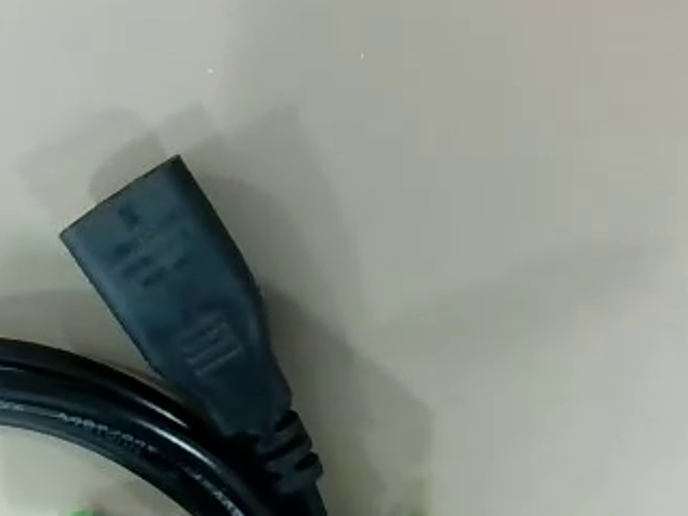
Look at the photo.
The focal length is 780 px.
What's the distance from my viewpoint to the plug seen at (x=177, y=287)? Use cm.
12 centimetres.

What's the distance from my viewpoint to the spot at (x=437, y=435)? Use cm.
14 centimetres.

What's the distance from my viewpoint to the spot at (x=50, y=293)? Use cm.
13 centimetres.

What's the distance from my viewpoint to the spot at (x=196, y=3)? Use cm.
12 centimetres.

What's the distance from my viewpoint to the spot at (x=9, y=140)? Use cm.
12 centimetres.

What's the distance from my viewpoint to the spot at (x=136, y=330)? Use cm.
12 centimetres.

